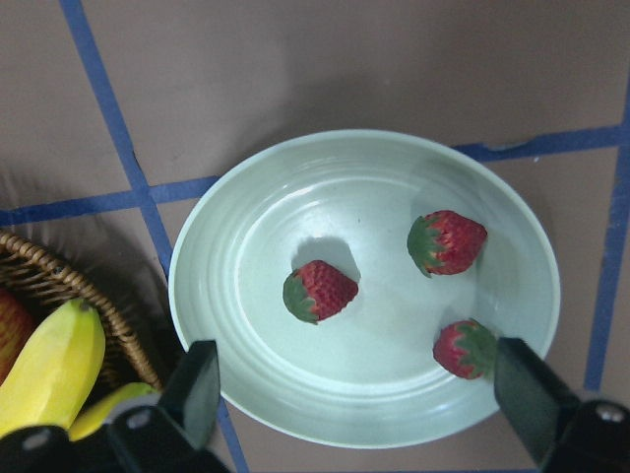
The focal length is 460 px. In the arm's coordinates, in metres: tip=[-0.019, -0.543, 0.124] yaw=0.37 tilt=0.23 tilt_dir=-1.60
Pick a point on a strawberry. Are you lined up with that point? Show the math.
Strawberry: at (318, 290)
Going straight down, the gripper lands at: (363, 242)
Offset right in the image ≈ -0.021 m
Offset up in the image ≈ -0.015 m
Image right, in the arm's axes = (cos(yaw), sin(yaw)) = (cos(0.37), sin(0.37)) = (0.932, 0.362)
Image up, in the arm's axes = (-sin(yaw), cos(yaw)) = (-0.362, 0.932)
Move = offset right × image right + offset up × image up = -0.021 × (0.932, 0.362) + (-0.015) × (-0.362, 0.932) = (-0.014, -0.022) m
Goal = tip + move = (-0.019, -0.543) + (-0.014, -0.022) = (-0.033, -0.565) m
Length of the move = √((-0.014)² + (-0.022)²) = 0.026 m
Lined up (within 0.02 m)? 0.026 ≥ 0.02, so no
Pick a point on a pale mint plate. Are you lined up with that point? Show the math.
Pale mint plate: at (355, 379)
Going straight down, the gripper lands at: (363, 242)
Offset right in the image ≈ -0.003 m
Offset up in the image ≈ -0.094 m
Image right, in the arm's axes = (cos(yaw), sin(yaw)) = (cos(0.37), sin(0.37)) = (0.932, 0.362)
Image up, in the arm's axes = (-sin(yaw), cos(yaw)) = (-0.362, 0.932)
Move = offset right × image right + offset up × image up = -0.003 × (0.932, 0.362) + (-0.094) × (-0.362, 0.932) = (0.031, -0.089) m
Goal = tip + move = (-0.019, -0.543) + (0.031, -0.089) = (0.012, -0.632) m
Length of the move = √(0.031² + (-0.089)²) = 0.094 m
Lined up (within 0.02 m)? 0.094 ≥ 0.02, so no
